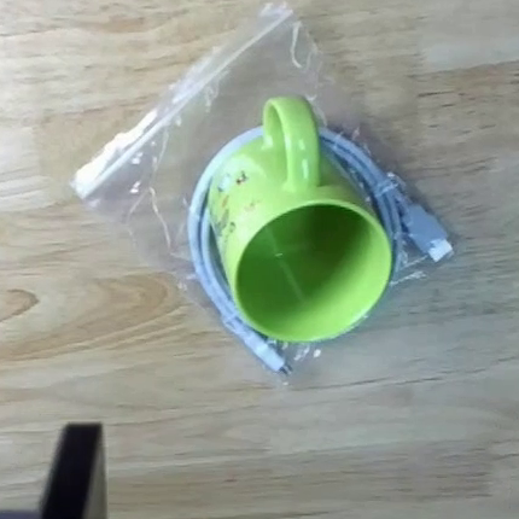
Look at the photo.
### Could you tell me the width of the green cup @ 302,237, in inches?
3 inches

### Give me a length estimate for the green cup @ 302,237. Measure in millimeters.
119 millimeters

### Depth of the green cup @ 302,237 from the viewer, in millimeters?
549 millimeters

